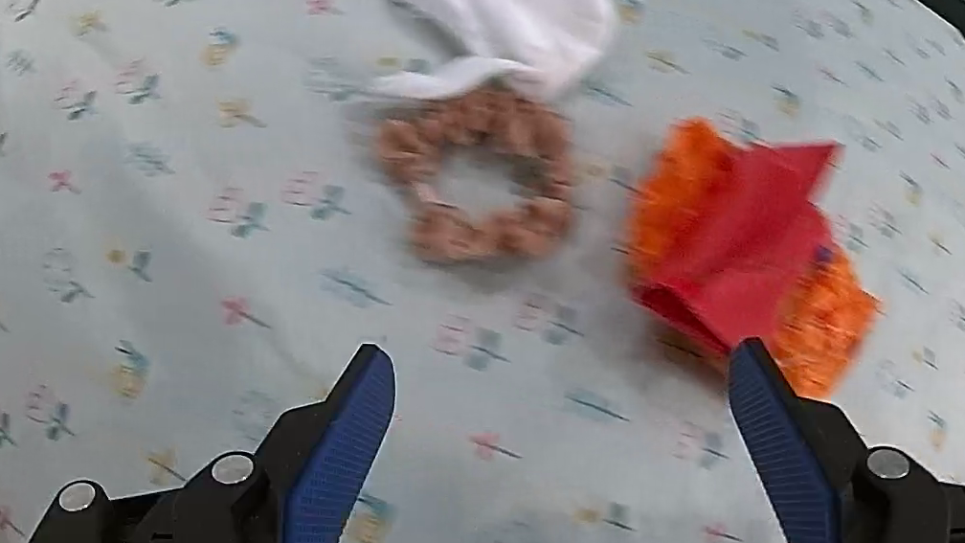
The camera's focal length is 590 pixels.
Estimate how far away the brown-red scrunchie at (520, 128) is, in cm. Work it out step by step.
Real size ≈ 6.8 cm
Edge pixels: (392, 179), (573, 167)
Size in pixels = √((573 - 392)² + (179 - 167)²) = 181 px
Depth = focal length · real size / size in pixels = 590 · 6.8 / 181 = 22.2 cm
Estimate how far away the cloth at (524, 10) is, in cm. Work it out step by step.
Real size ≈ 8.8 cm
Edge pixels: (412, 7), (615, 14)
Size in pixels = √((615 - 412)² + (14 - 7)²) = 203 px
Depth = focal length · real size / size in pixels = 590 · 8.8 / 203 = 25.6 cm
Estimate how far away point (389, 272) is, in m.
0.202
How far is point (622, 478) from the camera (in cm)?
19.5
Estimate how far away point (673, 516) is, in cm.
19.4
